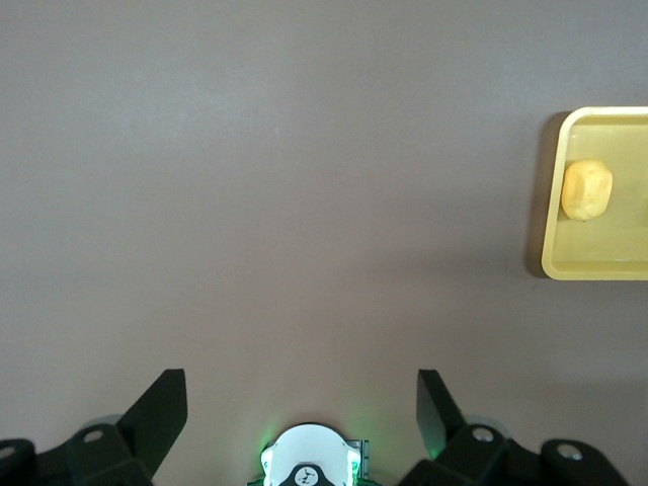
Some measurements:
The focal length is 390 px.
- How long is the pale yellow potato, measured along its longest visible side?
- 91 millimetres.
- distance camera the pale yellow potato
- 566 millimetres.
